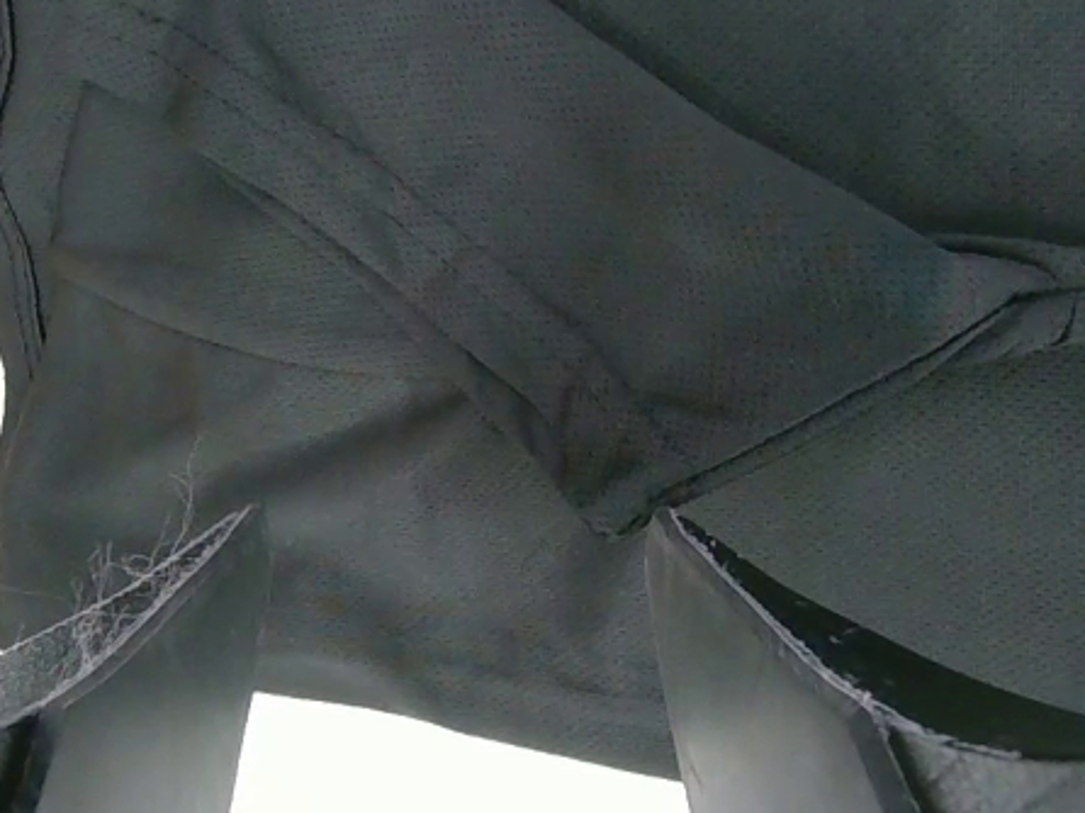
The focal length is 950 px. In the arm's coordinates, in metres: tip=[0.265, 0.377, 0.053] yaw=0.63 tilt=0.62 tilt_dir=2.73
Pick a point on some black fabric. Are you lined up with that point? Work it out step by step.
Black fabric: at (490, 188)
Spot straight below the gripper: (518, 458)
Error right in the picture ≈ -0.006 m
Error up in the picture ≈ 0.049 m
Picture right, in the arm's axes = (cos(yaw), sin(yaw)) = (cos(0.63), sin(0.63)) = (0.808, 0.589)
Picture up, in the arm's axes = (-sin(yaw), cos(yaw)) = (-0.589, 0.808)
Move = error right × picture right + error up × picture up = -0.006 × (0.808, 0.589) + 0.049 × (-0.589, 0.808) = (-0.034, 0.036) m
Goal = tip + move = (0.265, 0.377) + (-0.034, 0.036) = (0.231, 0.413) m
Distance to move = √((-0.034)² + 0.036²) = 0.050 m
Lined up (within 0.02 m)? 0.050 ≥ 0.02, so no
